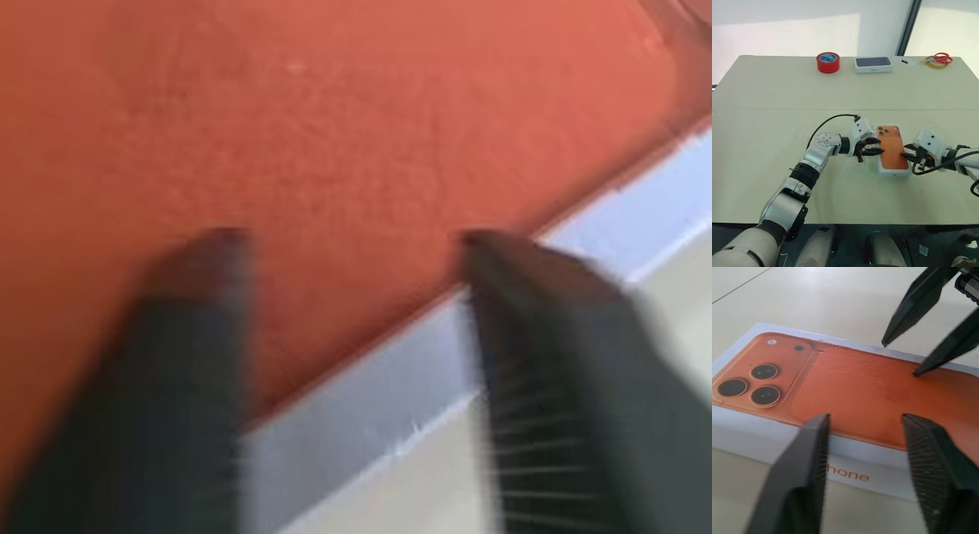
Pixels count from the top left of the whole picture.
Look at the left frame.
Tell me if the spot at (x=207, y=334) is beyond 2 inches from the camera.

yes

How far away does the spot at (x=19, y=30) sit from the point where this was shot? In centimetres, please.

10.6 centimetres

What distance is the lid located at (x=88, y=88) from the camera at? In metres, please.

0.107 metres

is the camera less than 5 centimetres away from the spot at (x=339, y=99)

no

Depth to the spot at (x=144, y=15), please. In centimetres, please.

11.2 centimetres

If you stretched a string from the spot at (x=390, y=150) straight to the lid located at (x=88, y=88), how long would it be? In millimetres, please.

33 millimetres

